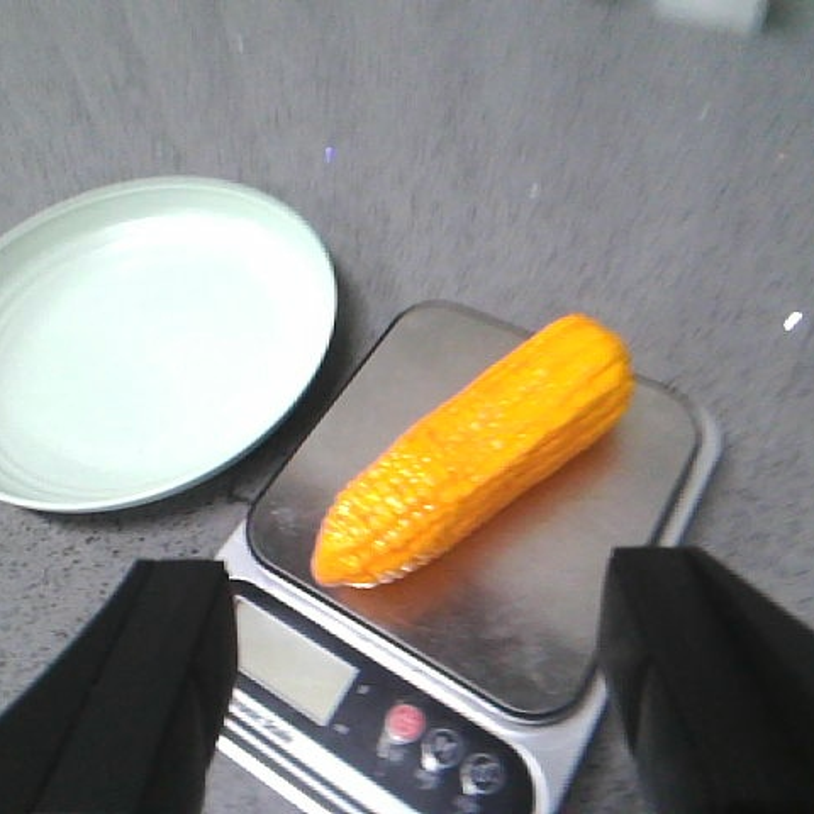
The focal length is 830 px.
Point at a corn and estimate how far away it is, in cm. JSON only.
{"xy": [560, 390], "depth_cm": 28.2}
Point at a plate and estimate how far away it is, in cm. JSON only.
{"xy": [141, 329], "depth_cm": 41.3}
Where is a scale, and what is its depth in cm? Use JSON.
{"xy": [440, 691], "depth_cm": 28.3}
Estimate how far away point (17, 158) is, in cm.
50.6
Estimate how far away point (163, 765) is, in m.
0.077
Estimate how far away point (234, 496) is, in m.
0.356
